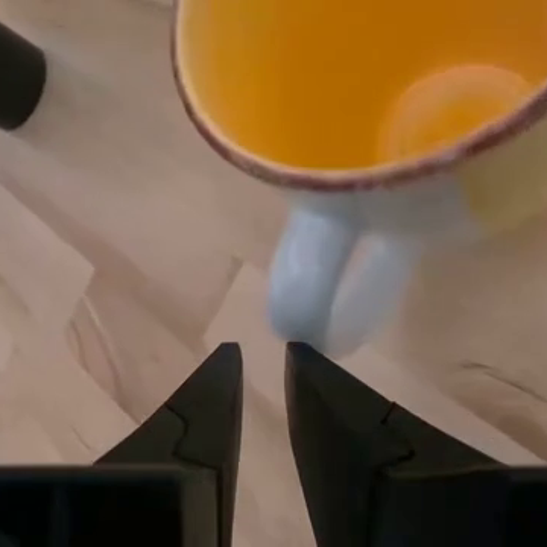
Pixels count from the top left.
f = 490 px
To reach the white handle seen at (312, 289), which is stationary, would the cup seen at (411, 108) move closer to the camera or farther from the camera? closer
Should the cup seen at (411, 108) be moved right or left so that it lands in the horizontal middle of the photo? left
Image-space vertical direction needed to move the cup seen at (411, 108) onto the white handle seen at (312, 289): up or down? down
